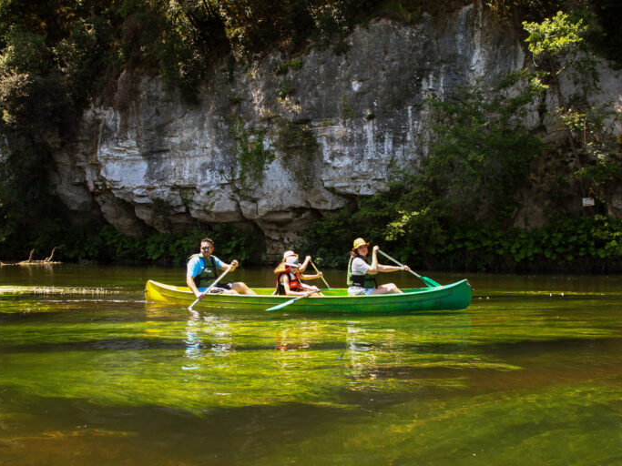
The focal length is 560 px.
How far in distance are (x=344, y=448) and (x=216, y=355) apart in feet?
8.59

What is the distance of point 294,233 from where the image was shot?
73.7ft

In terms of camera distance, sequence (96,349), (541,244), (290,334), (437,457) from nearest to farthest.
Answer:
(437,457)
(96,349)
(290,334)
(541,244)

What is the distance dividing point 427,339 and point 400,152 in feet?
46.4

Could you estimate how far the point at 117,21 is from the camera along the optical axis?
25.5 m

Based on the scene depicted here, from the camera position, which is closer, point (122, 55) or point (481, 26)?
point (481, 26)

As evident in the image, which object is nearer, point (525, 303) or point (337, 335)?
point (337, 335)

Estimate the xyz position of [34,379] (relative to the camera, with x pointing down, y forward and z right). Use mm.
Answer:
(1164, 4451, -2205)

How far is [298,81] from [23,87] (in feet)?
37.3

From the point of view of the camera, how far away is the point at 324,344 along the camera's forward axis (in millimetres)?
6097

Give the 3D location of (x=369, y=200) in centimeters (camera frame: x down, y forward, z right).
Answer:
(-112, 1961, 202)

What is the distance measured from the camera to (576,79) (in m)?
17.8

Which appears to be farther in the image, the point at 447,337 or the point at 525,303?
the point at 525,303

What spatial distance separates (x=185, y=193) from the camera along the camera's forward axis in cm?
2313

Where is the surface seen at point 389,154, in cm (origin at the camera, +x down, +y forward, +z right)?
(-276, 1976, 274)

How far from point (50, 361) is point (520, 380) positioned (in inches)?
159

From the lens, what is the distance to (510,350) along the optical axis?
18.3 feet

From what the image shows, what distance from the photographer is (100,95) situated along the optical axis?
2413 cm

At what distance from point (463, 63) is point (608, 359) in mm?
16231

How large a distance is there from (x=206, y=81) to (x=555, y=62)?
1282 centimetres

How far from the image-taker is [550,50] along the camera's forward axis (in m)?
16.3

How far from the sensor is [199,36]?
2176 cm

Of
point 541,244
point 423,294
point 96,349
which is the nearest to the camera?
point 96,349
